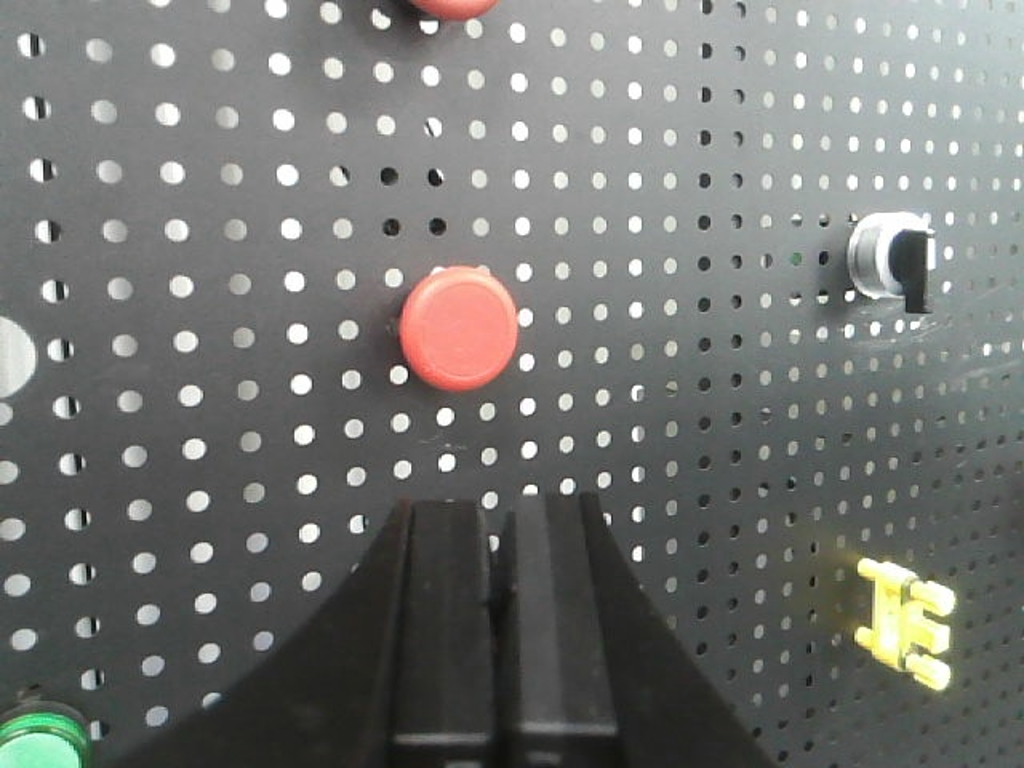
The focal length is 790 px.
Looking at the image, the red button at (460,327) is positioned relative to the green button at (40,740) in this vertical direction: up.
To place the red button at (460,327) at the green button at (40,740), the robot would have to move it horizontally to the left in the image.
